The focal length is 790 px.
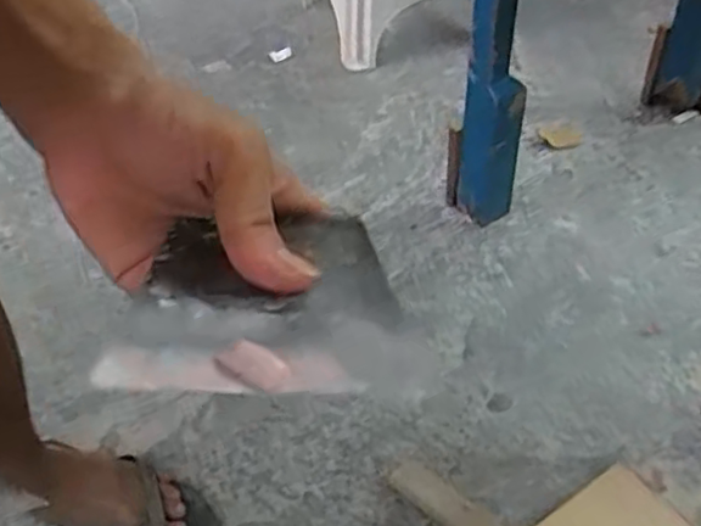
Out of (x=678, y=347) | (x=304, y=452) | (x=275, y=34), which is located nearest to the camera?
(x=304, y=452)

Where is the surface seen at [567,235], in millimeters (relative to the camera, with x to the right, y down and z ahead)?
(324, -42, 1184)

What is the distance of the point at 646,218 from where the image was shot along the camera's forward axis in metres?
1.224

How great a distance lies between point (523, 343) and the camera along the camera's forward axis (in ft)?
3.425

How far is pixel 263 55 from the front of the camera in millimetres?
1650

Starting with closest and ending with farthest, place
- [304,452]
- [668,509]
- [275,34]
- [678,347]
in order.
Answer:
[668,509] → [304,452] → [678,347] → [275,34]

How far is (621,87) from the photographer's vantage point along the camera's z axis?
4.930 ft

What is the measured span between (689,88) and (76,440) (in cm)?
112.4

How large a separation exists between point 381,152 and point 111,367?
1.163 m

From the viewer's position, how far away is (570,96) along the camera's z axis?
4.858 ft

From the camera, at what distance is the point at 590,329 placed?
1058mm

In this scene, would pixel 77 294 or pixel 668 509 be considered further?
pixel 77 294

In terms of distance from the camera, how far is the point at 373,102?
1465 mm

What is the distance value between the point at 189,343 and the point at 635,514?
71.0 cm

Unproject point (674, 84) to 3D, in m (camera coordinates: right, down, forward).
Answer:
(0.556, -0.307, 1.354)

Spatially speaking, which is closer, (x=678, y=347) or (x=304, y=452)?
(x=304, y=452)

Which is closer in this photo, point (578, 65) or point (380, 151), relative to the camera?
point (380, 151)

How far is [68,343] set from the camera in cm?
108.2

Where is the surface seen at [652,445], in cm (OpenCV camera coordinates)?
(34.6, 20.8, 92.5)

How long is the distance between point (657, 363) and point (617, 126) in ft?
1.853

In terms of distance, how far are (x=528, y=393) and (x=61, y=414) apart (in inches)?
23.02

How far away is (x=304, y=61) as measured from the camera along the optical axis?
1.611 meters

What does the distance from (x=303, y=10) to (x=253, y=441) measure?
1.067 metres
